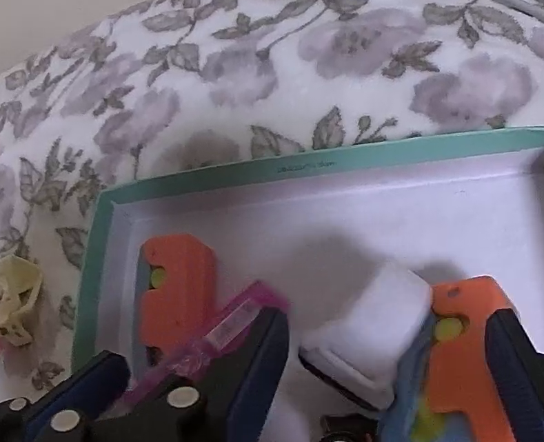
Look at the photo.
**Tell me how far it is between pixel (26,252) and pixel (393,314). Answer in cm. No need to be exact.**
approx 26 cm

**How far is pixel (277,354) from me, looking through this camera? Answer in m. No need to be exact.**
That's 0.11 m.

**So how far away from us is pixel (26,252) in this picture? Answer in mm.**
271 mm.

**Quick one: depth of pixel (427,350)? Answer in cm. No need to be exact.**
Around 13 cm.

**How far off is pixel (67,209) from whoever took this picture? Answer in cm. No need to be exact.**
The depth is 27 cm.

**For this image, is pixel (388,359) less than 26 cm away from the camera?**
Yes.

